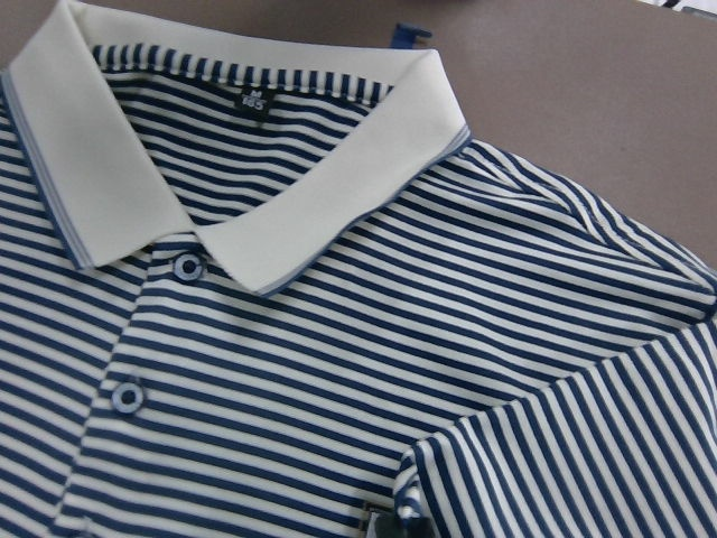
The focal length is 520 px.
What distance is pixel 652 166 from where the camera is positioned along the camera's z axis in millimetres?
224

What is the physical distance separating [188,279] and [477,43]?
0.17m

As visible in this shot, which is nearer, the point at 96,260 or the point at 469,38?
the point at 96,260

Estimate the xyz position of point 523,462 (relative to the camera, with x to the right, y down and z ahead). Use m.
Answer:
(0.055, 0.066, 0.174)

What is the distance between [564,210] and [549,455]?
0.09 metres

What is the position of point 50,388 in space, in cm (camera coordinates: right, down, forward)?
(-10.7, 4.2, 17.9)

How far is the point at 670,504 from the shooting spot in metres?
0.17

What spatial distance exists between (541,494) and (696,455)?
0.174ft

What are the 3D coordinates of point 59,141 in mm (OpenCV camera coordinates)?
(-119, -50, 205)

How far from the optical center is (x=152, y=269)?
0.20m

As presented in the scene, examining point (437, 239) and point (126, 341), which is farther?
point (437, 239)

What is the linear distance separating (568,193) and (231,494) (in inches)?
6.64

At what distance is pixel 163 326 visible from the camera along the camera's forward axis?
188mm

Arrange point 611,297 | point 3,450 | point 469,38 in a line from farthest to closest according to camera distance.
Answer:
point 469,38
point 611,297
point 3,450

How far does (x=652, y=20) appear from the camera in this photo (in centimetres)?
24.7

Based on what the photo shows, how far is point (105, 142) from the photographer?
20.6cm

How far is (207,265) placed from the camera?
197 mm

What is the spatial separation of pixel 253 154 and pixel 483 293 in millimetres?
110

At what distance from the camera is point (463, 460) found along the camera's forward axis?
165 millimetres

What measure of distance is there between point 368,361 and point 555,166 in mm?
117

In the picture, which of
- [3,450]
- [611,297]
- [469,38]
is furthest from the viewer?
[469,38]

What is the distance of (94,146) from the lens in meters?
0.21

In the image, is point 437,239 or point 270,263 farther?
point 437,239
